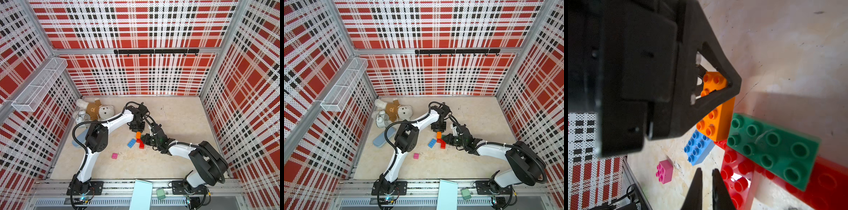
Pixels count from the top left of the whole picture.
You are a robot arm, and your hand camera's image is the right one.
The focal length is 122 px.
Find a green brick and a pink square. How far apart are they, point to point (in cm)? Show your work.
Green brick: pixel (774, 150), depth ≈ 8.8 cm
Pink square: pixel (665, 174), depth ≈ 25.5 cm
Offset in the image plane ≈ 16.6 cm
Depth offset = 25.5 - 8.8 = 16.7 cm
Total distance = sqrt(offset in the image plane^2 + depth offset^2) = sqrt(16.6^2 + 16.7^2) = 23.5 cm
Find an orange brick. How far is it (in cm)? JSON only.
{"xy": [719, 120], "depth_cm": 12.2}
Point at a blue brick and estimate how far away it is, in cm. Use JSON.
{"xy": [698, 148], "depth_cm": 18.0}
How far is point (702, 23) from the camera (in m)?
0.064
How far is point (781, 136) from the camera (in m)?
0.085
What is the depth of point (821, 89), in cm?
10.2
